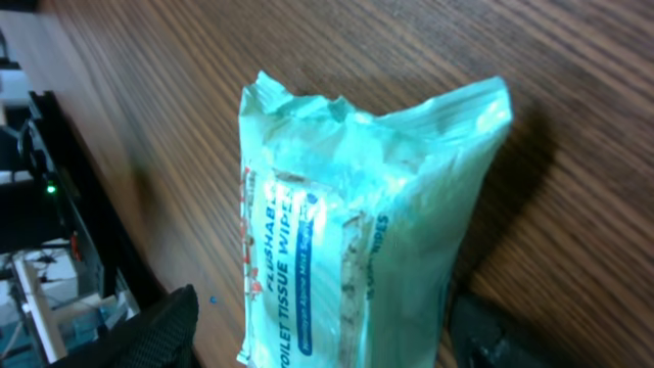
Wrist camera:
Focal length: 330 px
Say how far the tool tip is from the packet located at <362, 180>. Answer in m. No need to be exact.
My estimate: 0.04 m.

